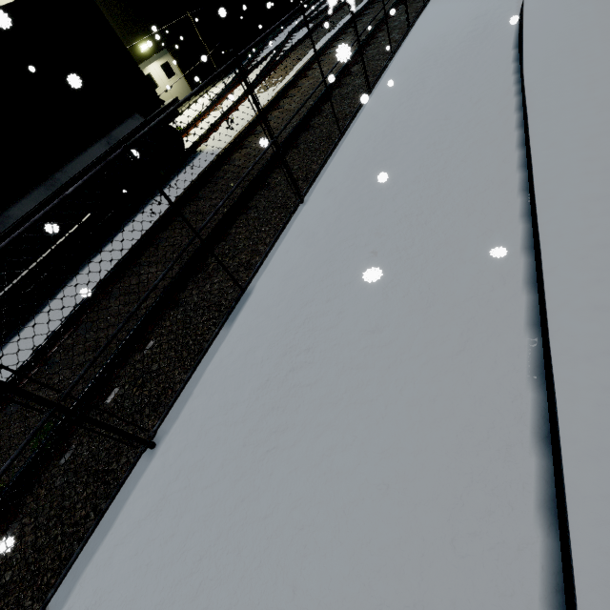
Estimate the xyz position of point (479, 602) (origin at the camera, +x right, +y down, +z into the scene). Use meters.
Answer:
(1.08, 1.85, 1.89)

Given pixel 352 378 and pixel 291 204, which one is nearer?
pixel 352 378

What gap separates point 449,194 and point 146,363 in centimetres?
478

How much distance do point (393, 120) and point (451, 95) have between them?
4.60 feet

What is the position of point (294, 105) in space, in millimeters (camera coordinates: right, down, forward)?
(-282, -5636, 8609)

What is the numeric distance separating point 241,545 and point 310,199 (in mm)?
4707

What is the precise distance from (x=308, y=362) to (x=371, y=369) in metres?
0.68

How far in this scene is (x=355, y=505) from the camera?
2473 mm

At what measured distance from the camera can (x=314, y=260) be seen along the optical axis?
410 centimetres

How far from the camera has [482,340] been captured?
2891 mm

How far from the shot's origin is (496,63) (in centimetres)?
636

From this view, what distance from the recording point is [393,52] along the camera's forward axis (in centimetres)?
822

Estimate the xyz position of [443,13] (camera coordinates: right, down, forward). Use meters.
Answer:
(4.05, -8.51, 8.91)

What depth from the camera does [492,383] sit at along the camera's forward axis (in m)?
2.62

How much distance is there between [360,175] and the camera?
16.4ft

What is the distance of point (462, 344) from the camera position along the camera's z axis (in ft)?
9.67

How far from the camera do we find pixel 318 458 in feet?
9.26

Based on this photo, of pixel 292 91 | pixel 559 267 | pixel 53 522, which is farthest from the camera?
pixel 292 91

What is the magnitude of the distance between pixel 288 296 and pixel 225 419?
159 centimetres

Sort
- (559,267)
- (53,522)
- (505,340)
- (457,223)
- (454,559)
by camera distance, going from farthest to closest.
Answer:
(457,223)
(53,522)
(505,340)
(559,267)
(454,559)

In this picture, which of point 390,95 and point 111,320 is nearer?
point 111,320

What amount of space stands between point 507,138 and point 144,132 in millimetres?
5020

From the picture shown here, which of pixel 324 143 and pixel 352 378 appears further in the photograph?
pixel 324 143
